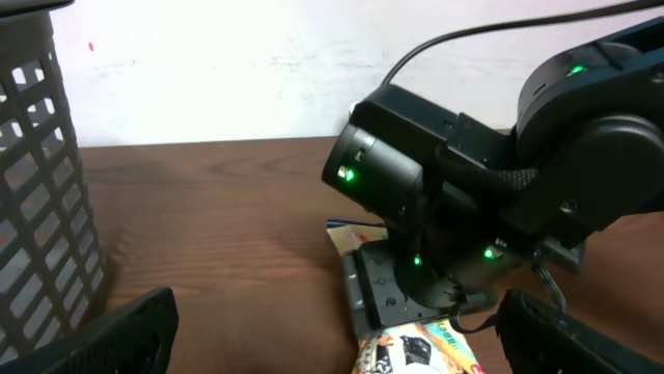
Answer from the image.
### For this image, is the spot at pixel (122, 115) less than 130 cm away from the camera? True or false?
True.

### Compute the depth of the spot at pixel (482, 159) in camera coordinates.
16 cm.

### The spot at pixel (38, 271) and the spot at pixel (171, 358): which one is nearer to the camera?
The spot at pixel (38, 271) sits closer.

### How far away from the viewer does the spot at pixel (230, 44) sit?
Somewhere near 55 cm.

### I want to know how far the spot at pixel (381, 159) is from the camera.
18 cm.

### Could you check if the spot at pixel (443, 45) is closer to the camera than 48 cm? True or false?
False.

